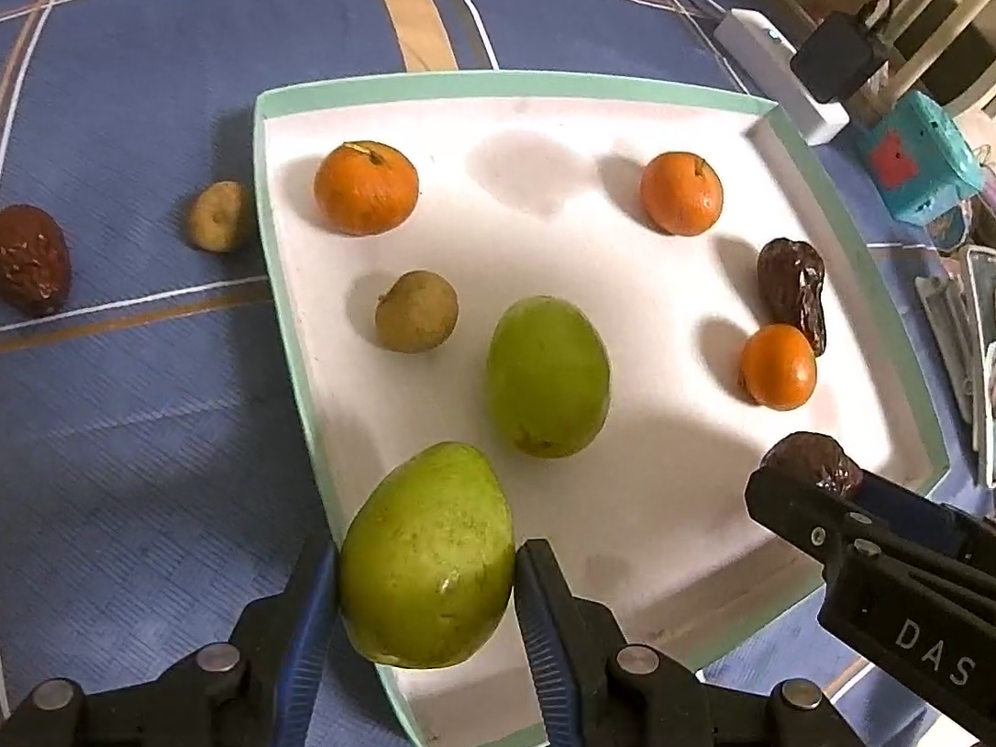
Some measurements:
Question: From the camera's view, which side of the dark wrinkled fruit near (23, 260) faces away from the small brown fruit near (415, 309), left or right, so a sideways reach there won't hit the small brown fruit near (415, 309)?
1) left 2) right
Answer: 1

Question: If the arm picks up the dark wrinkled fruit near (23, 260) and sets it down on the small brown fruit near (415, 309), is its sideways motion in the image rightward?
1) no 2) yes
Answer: 2

